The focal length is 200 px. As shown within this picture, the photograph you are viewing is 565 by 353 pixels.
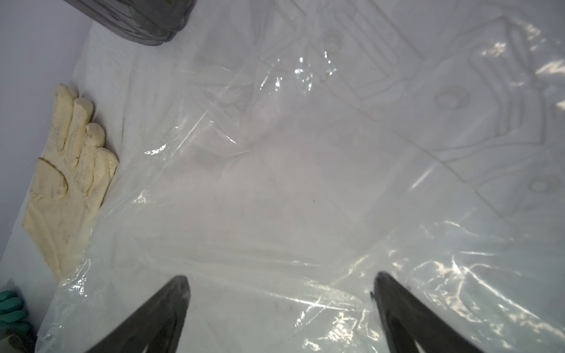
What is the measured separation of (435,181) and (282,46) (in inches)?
5.89

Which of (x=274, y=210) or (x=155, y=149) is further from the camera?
(x=155, y=149)

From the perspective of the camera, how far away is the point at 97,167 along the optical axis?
25.6 cm

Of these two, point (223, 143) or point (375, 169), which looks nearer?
point (375, 169)

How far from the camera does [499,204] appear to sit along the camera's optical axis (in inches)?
4.89

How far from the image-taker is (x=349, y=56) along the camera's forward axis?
0.484ft

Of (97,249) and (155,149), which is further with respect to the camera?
(97,249)

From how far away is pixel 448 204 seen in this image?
0.439 ft

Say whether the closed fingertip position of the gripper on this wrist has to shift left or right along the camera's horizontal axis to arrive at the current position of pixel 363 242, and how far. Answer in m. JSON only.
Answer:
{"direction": "right", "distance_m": 0.065}

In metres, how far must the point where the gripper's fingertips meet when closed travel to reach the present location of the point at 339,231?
0.081

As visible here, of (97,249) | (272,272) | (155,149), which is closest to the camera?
(272,272)

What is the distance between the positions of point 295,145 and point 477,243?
0.454 feet

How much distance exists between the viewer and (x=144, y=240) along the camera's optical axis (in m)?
0.245

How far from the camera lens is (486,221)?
12.7cm

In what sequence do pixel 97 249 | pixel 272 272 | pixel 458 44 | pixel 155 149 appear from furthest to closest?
pixel 97 249 > pixel 155 149 > pixel 272 272 > pixel 458 44

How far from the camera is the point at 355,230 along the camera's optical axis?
15.6 centimetres

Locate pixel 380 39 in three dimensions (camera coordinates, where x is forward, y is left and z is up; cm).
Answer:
(14.0, -7.1, 8.9)

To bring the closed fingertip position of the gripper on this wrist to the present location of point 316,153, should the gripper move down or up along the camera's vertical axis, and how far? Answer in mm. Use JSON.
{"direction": "up", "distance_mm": 67}

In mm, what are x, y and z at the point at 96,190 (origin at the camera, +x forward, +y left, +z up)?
(266, 247, -20)

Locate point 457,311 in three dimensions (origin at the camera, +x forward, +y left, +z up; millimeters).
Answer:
(136, -123, -88)

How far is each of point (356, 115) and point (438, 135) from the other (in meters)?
0.055

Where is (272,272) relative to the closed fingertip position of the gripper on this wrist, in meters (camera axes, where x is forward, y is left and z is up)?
(0.089, 0.007, -0.034)

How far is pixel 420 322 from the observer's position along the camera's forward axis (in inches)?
2.57

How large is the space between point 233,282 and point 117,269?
7.43 inches

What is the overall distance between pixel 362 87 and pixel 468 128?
0.231 ft

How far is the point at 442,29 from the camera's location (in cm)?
12.7

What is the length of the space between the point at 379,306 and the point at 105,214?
334mm
